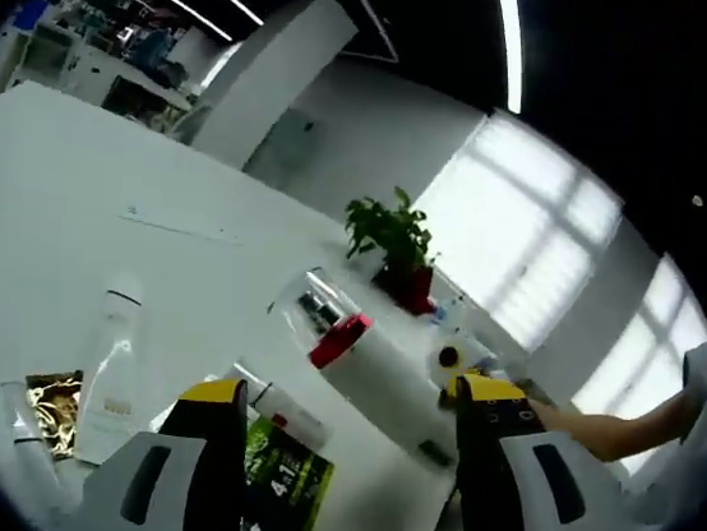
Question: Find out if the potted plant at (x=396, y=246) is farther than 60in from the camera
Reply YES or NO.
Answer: NO.

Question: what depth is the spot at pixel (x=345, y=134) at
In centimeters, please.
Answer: 287.4

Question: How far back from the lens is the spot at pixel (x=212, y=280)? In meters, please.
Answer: 0.358

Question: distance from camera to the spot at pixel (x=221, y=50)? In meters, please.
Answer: 3.482

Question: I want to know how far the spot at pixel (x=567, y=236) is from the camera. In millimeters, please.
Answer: 1890

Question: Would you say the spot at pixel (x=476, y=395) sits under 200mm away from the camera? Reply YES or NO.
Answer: YES.

